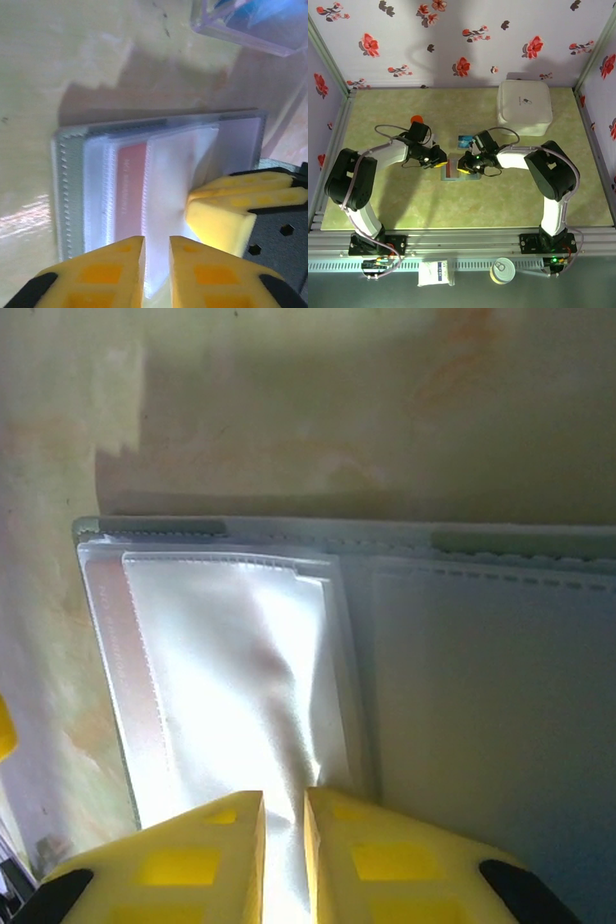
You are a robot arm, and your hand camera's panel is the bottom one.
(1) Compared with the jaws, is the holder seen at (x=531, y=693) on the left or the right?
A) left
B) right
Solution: B) right
